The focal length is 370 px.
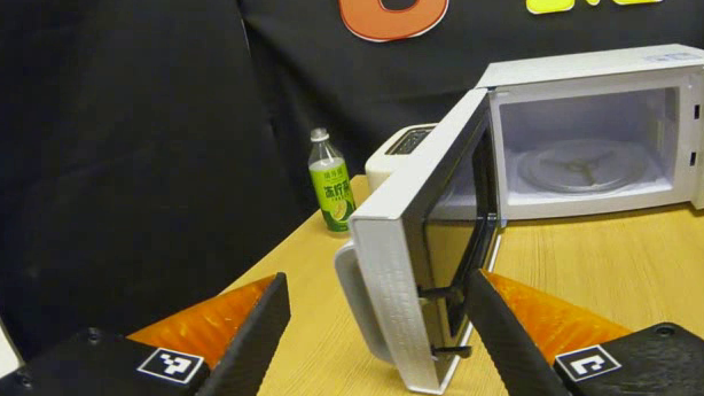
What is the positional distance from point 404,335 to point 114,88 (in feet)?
2.524

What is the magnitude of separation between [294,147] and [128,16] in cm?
55.1

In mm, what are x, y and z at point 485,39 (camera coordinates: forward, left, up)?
(655, -277, 364)

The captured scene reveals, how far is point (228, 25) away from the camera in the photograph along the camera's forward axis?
2.473ft

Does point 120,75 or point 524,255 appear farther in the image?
point 120,75

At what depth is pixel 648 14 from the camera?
48.5 centimetres

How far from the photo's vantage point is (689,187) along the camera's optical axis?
349mm

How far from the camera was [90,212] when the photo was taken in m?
0.669

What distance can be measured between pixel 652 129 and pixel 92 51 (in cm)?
106.6

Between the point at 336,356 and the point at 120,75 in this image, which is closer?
the point at 336,356

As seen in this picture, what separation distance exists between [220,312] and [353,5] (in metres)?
0.786

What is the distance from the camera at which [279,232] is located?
3.162ft

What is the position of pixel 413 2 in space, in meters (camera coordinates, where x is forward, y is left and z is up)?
(0.666, -0.126, 0.465)

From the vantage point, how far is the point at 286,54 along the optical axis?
0.794 m

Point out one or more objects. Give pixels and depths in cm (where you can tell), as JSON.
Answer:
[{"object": "white microwave", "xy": [619, 124], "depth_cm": 48.8}, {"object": "small white appliance", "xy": [399, 149]}, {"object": "green drink bottle", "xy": [330, 181], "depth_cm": 54.7}]

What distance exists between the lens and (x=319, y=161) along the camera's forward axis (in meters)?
0.542

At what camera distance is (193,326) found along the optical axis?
4.31 inches
